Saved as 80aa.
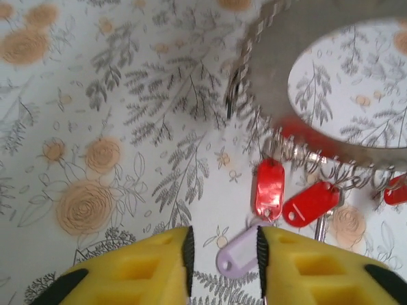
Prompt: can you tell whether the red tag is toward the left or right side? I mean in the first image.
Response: right

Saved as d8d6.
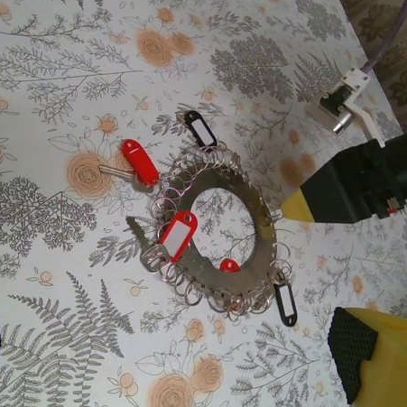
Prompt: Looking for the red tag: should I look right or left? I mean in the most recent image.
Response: left

